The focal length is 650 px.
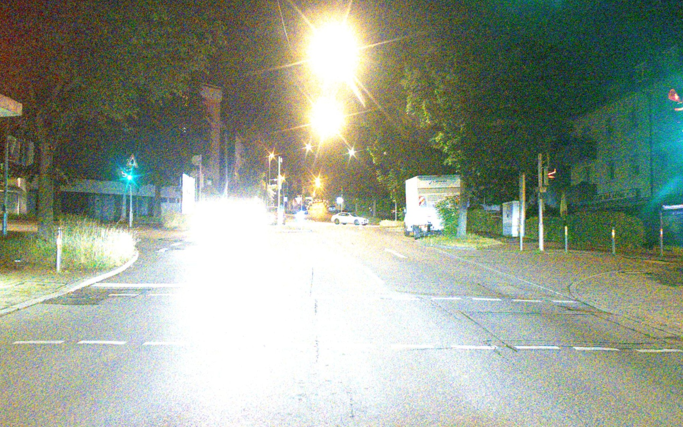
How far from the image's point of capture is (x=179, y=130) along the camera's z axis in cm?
4903

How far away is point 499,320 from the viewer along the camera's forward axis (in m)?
9.22

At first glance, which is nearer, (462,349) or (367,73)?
(462,349)

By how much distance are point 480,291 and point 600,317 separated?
3149 millimetres

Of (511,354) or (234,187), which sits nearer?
(511,354)

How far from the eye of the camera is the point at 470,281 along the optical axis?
47.7ft

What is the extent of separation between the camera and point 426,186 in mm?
31702

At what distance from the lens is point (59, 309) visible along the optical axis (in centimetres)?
957

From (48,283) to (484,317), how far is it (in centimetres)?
783

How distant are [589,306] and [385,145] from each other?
108ft

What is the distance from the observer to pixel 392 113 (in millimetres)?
43287

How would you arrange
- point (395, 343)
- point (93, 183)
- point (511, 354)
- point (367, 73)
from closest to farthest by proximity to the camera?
point (511, 354) < point (395, 343) < point (367, 73) < point (93, 183)

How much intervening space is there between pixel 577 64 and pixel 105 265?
67.3 ft

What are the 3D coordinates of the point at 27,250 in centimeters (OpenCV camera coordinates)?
(-777, 86, 1610)

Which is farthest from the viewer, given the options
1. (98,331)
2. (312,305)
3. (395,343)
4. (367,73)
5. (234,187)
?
(234,187)

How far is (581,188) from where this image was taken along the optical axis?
44.0 meters

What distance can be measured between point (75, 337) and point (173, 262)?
33.5 feet

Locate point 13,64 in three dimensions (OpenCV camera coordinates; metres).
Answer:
(-9.32, -4.03, 18.39)

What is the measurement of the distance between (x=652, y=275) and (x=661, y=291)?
251cm

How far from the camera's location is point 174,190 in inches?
2498

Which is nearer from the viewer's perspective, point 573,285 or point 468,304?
point 468,304

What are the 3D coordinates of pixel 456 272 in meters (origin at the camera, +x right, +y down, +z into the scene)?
(2.90, 1.41, 16.50)

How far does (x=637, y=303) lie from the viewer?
1081 cm
